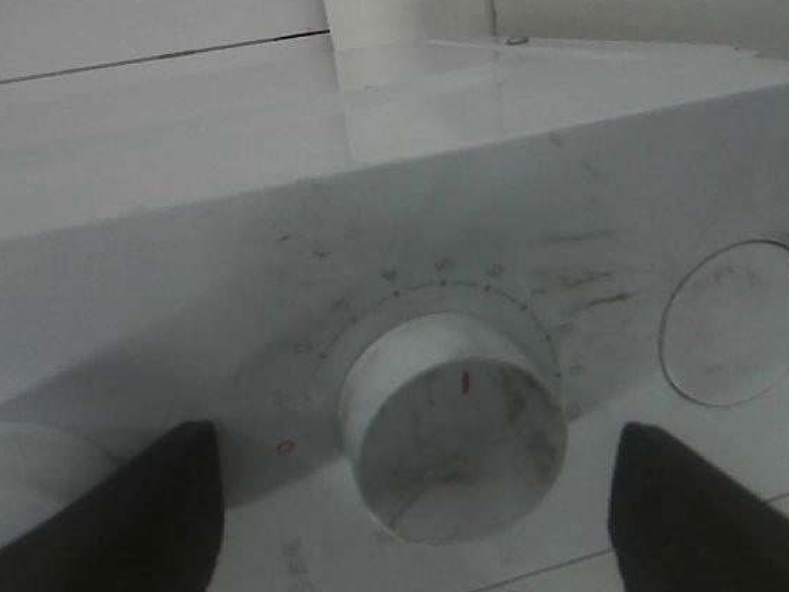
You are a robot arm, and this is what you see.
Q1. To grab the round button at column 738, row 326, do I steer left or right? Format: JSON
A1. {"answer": "right"}

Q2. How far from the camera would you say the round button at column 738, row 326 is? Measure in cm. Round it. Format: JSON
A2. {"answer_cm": 14}

